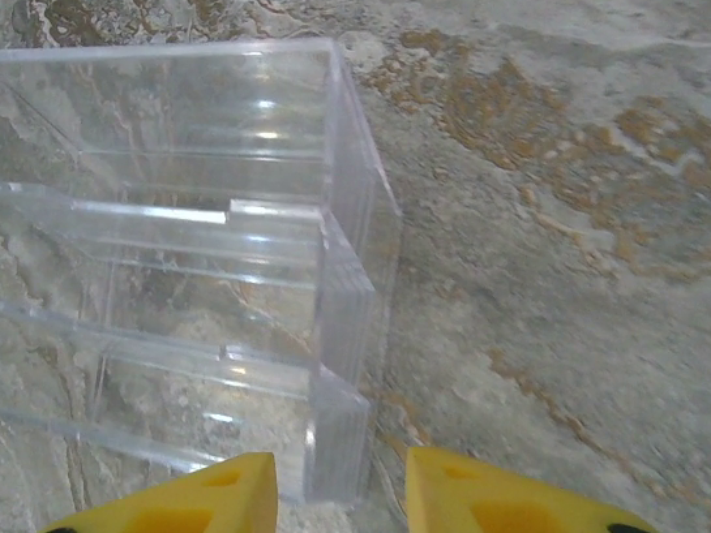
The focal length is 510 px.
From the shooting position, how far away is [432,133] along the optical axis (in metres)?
0.158

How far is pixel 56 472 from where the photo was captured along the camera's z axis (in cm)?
19.1

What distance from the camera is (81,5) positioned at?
0.203 m

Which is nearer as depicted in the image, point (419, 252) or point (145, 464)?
point (419, 252)

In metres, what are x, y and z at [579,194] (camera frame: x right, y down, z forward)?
(0.063, -0.020, 0.145)

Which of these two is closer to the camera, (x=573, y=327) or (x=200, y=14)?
(x=573, y=327)

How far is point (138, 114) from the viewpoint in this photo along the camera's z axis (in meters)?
0.190

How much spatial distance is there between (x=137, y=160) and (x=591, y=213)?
156mm

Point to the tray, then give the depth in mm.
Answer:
(165,227), 183 mm

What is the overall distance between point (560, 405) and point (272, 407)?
0.290 ft

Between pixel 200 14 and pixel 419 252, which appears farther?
pixel 200 14

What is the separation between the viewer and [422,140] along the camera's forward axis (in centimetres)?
15.9

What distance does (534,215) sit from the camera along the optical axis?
148 mm

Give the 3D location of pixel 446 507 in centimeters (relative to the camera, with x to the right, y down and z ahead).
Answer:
(1.2, 3.3, 6.8)

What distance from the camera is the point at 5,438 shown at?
20.0 centimetres

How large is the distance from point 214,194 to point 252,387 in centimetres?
6.8

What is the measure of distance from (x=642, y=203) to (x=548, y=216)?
0.94 inches

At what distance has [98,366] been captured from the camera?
7.42 inches
